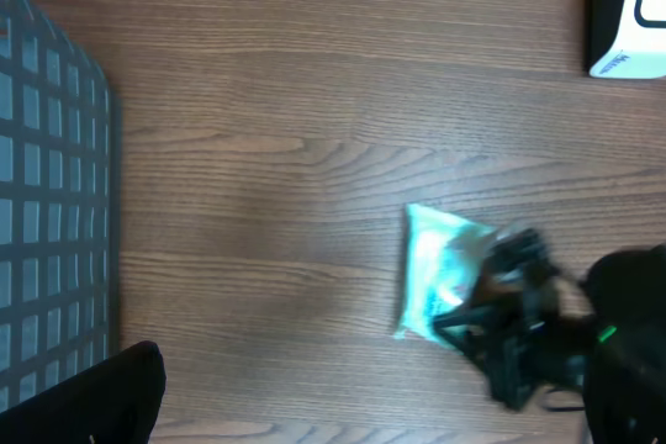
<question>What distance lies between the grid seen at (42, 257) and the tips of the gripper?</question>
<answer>0.270 m</answer>
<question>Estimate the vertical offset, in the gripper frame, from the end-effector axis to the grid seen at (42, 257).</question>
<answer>Down 0.062 m</answer>
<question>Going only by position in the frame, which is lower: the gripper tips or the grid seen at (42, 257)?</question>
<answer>The gripper tips</answer>
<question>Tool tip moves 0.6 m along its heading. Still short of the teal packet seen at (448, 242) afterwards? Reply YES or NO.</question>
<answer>NO</answer>
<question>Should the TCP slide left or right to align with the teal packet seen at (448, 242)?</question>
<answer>Right</answer>
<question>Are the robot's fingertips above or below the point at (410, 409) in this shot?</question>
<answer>Above</answer>
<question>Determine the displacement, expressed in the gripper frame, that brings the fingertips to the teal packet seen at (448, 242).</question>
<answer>Right 0.082 m, then down 0.123 m, then forward 0.285 m</answer>
